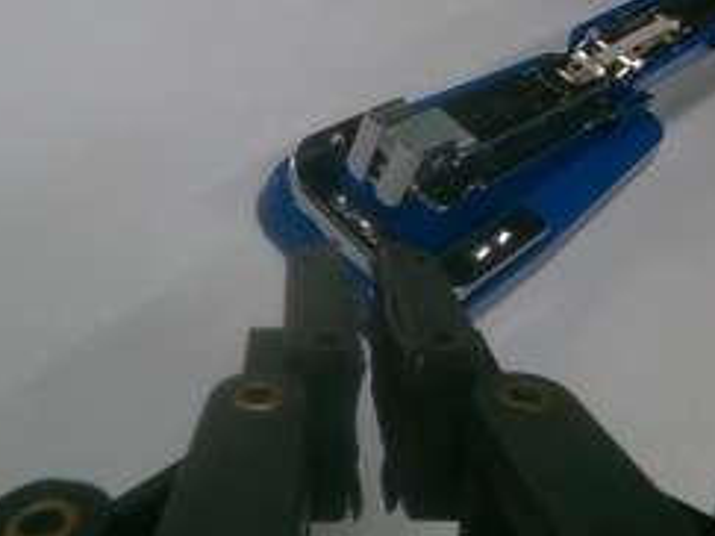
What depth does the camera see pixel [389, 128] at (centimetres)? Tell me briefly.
Looking through the camera, pixel [389, 128] is about 12.7 centimeters away.
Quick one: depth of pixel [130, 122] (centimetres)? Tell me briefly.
The distance between the lens and pixel [130, 122] is 16.4 centimeters.
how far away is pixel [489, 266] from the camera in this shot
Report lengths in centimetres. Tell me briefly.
Judging by eye, pixel [489, 266] is 14.5 centimeters from the camera.
